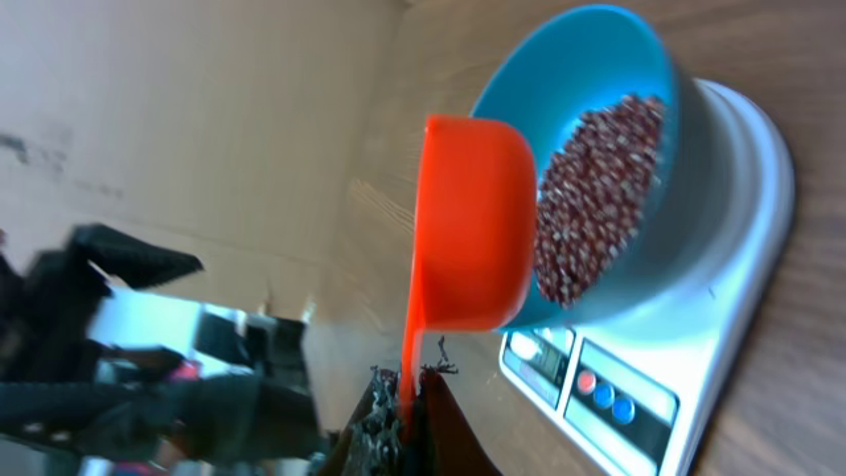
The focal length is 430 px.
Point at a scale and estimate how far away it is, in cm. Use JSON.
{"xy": [621, 376], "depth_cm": 23.6}
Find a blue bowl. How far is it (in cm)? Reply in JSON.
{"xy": [591, 58], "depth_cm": 23.9}
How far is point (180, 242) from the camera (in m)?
0.905
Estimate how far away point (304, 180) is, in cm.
96.5
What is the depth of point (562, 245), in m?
0.261
